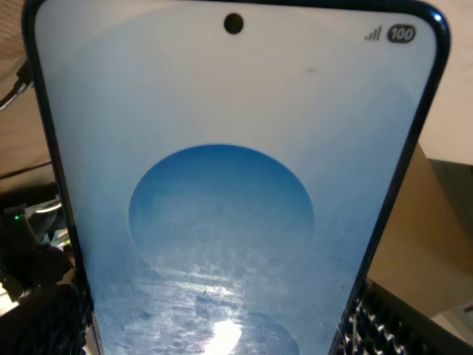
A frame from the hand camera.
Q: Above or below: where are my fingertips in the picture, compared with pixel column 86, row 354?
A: above
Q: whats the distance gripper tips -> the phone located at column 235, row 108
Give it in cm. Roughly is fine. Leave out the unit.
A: 6
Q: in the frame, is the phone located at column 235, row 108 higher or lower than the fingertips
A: higher
